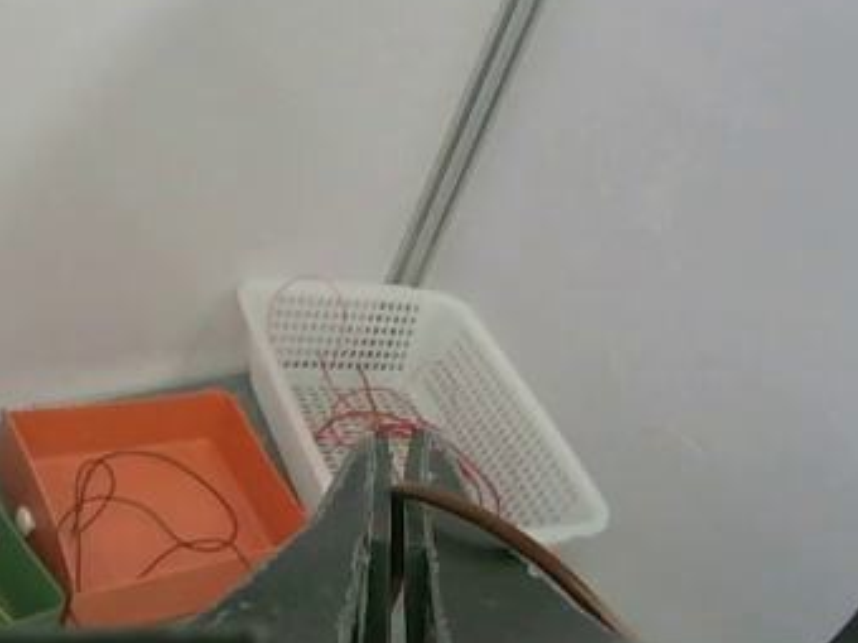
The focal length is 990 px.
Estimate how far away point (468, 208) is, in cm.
104.4
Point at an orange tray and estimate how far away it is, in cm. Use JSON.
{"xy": [182, 470], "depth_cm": 86.3}
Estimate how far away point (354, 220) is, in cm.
101.0
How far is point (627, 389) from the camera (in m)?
0.93
